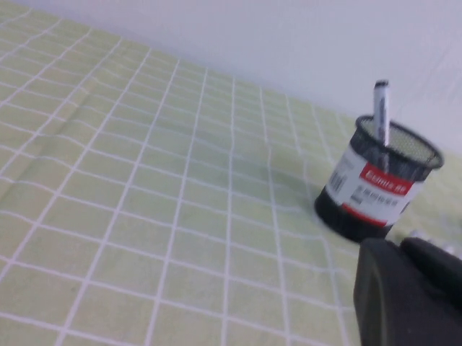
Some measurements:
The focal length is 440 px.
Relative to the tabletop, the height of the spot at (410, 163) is 10 cm.
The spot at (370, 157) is 8 cm above the tabletop.
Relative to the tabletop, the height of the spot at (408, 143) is 9 cm.
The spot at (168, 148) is 0 cm above the tabletop.
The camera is 22 cm above the tabletop.
